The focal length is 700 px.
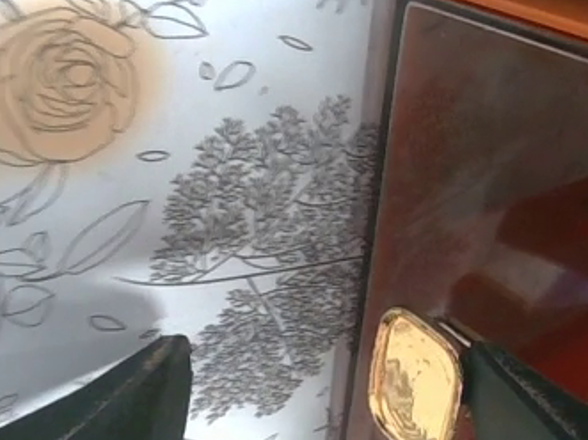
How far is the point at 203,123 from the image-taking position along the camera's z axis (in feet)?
0.453

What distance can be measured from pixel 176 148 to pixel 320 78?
3.6 cm

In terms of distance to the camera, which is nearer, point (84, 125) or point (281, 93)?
point (84, 125)

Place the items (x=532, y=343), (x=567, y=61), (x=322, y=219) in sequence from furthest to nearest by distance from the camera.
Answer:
1. (x=322, y=219)
2. (x=532, y=343)
3. (x=567, y=61)

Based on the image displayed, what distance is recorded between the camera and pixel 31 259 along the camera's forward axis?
0.422 ft

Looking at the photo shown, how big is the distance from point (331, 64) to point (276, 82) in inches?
0.56

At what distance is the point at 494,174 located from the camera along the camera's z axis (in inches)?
5.49

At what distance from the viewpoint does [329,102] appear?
15.5 centimetres

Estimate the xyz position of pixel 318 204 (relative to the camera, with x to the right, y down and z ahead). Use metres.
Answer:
(0.006, -0.003, 0.168)

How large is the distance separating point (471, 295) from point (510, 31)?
0.057 meters

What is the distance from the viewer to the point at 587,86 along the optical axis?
0.118 meters

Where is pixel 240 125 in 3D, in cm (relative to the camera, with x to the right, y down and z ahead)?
(-1.1, -1.9, 14.4)

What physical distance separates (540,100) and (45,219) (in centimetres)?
9.2

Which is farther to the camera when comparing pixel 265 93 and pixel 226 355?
pixel 226 355

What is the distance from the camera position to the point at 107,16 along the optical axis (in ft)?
0.387

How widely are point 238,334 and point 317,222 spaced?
0.110 ft

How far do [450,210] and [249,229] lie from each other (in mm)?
45

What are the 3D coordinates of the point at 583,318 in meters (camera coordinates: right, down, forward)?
(0.055, 0.019, 0.128)

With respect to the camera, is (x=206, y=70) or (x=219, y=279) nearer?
(x=206, y=70)

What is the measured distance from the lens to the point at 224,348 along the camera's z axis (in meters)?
0.170

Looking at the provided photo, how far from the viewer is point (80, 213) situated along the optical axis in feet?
0.429

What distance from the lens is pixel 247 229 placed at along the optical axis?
15.7cm

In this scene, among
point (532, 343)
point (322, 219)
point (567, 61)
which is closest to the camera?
point (567, 61)
